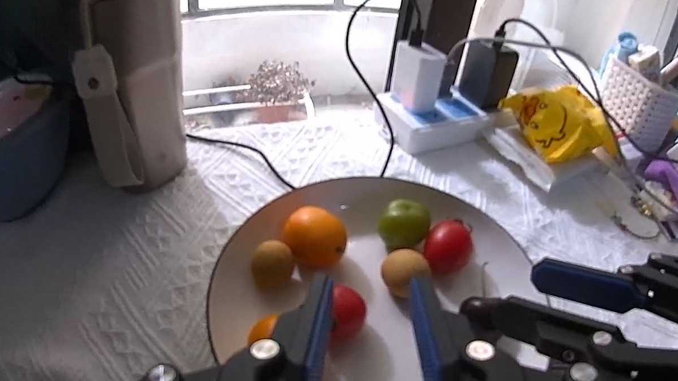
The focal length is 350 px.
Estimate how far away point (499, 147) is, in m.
0.31
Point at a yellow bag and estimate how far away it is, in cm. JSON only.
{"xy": [562, 124], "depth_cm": 27.5}
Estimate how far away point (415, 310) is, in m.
0.10
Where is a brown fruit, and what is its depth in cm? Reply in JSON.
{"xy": [403, 264], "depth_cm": 17.7}
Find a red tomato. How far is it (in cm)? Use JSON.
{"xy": [447, 243], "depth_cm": 18.9}
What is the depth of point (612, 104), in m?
0.35
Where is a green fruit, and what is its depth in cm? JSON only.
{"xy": [403, 225], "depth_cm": 19.9}
